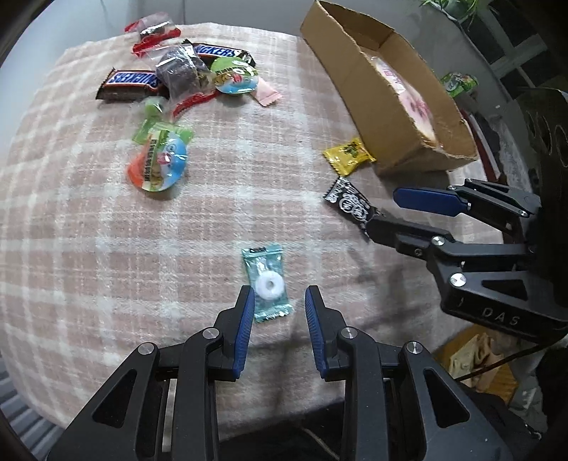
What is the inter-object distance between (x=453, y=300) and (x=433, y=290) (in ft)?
0.503

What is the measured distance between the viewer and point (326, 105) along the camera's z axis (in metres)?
0.187

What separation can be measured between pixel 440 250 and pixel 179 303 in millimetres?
147

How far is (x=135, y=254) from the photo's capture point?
11.7 cm

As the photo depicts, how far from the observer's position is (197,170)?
0.140 m

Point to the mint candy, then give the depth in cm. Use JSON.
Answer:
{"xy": [268, 284], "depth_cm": 13.4}

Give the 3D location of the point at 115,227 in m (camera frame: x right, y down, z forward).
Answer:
(-0.109, -0.006, 0.114)

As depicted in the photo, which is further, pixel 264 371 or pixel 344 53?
pixel 344 53

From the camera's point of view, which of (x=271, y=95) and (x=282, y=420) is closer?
(x=282, y=420)

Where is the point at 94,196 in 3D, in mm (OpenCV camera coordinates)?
(-132, -28, 112)

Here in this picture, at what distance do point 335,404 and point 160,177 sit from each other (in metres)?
0.207

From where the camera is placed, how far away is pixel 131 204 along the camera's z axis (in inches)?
4.75

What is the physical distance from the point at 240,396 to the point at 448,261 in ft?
0.483

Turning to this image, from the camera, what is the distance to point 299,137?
0.555ft

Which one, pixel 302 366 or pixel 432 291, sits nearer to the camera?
pixel 302 366

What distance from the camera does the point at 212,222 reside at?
0.445 feet

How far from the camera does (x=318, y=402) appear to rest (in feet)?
0.421

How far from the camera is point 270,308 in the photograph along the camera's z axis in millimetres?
132
